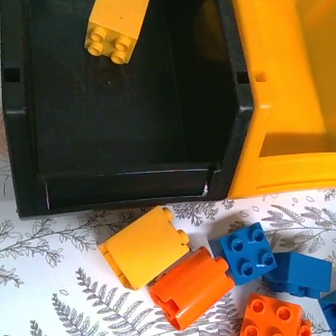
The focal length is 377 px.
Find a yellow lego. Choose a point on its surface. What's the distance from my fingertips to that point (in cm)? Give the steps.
Where the fingertips would meet: pixel (176, 312), depth ≈ 9.4 cm
Yellow lego: pixel (117, 17), depth ≈ 23.3 cm
Forward = object depth - fingertip depth = 23.3 - 9.4 = 13.9 cm
Right of the fingertips ≈ -3.4 cm
Down from the fingertips ≈ -13.2 cm
Distance = √(forward² + right² + down²) = √(13.9² + (-3.4)² + (-13.2)²) = 19.5 cm
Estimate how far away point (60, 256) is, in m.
0.224
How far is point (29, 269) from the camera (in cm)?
21.7
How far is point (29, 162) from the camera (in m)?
0.175
